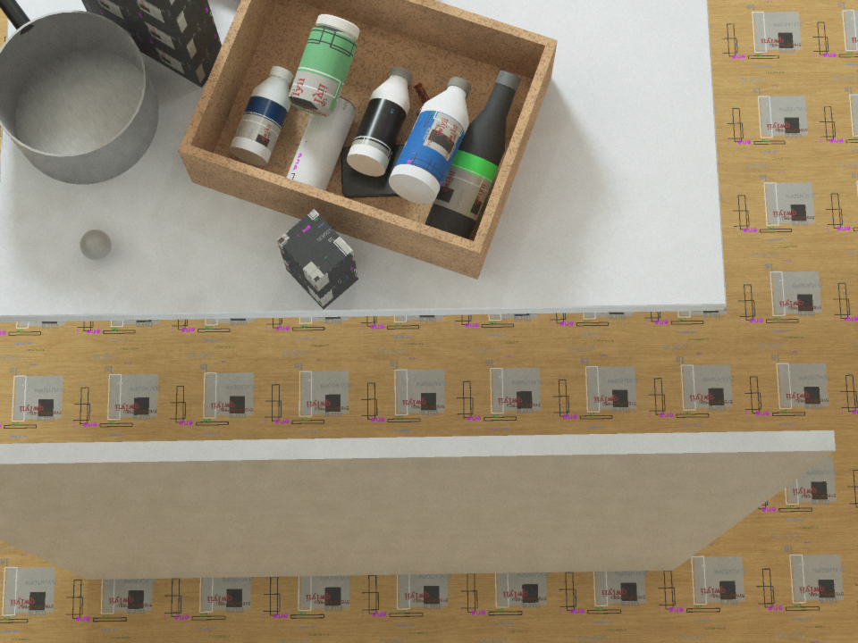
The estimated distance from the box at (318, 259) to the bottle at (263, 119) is 0.8 feet.
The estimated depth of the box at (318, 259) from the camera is 6.6 feet.
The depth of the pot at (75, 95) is 7.2 feet.
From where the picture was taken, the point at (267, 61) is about 7.2 feet away.
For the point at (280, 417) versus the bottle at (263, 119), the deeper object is the point at (280, 417).
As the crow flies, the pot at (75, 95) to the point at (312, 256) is 1.5 feet.
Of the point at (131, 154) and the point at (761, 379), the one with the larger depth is the point at (761, 379).
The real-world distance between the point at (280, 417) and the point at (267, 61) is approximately 2.5 feet.
